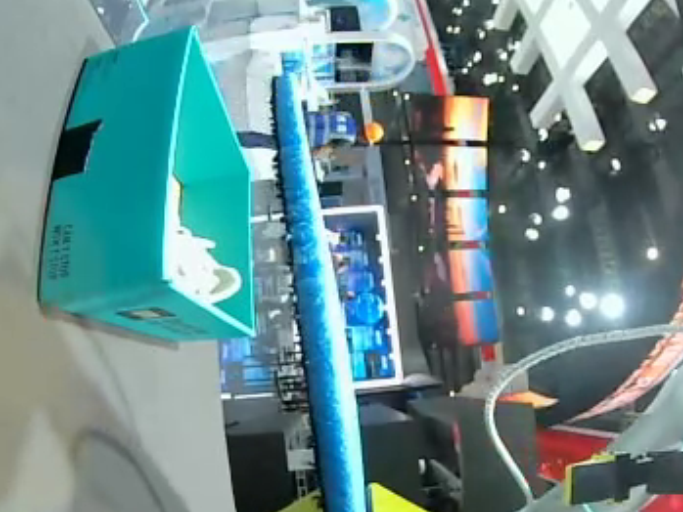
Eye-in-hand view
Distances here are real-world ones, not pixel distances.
Input: Could you work out the distance between the point at (44,473) and the point at (229,129)?
Output: 0.51 meters
Input: the depth at the point at (44,473)?
Output: It's 0.26 meters away.
Input: Please report the distance between the lens and the point at (494,47).
Output: It's about 6.47 meters away.
Input: Compare the point at (308,55) with the point at (466,51): which one is closer to the camera?
Output: The point at (308,55) is closest.
Input: The point at (229,129) closer than 0.25 meters to the lens? Write 1 for yes and 0 for no.
Output: 0
Input: If I'm looking through this camera, how far away is the point at (431,288)?
Output: Estimated at 6.22 meters.
Input: I'm checking: the point at (241,292) further than 1.1 meters from the camera? Write 1 for yes and 0 for no.
Output: 0
